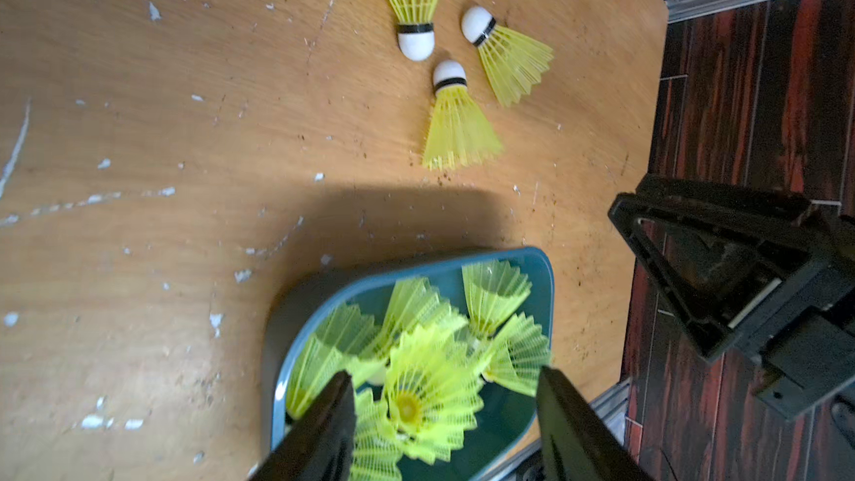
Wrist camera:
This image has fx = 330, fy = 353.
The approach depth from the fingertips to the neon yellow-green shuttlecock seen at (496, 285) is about 0.165 m.
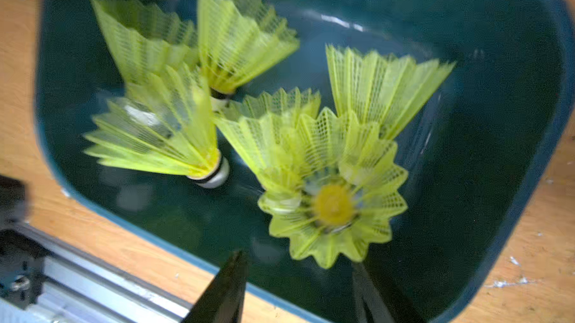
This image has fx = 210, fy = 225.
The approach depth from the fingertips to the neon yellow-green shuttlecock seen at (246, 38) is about 0.071 m.
